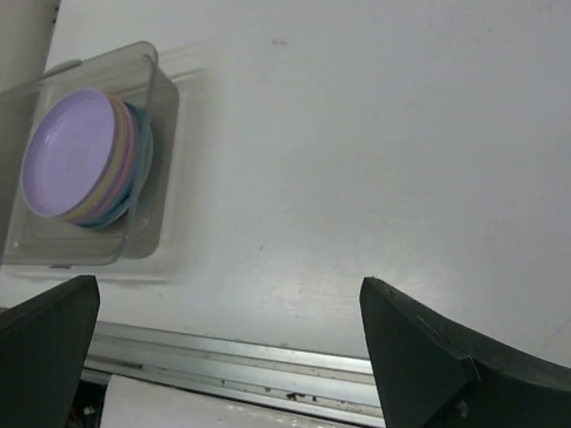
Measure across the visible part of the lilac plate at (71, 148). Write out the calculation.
Real span ≈ 20.0 cm
Edge pixels: (36, 213), (100, 92)
Span in pixels = √((100 - 36)² + (213 - 92)²) = 137 px
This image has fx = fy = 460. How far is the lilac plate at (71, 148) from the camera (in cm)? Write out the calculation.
Depth = focal length · real span / span in pixels = 460 · 20.0 / 137 = 67.2 cm
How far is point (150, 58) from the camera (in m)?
0.61
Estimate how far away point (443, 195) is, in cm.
44.5
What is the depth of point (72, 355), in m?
0.13
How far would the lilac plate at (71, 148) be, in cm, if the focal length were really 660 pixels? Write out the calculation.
Depth = focal length · real span / span in pixels = 660 · 20.0 / 137 = 96.4 cm
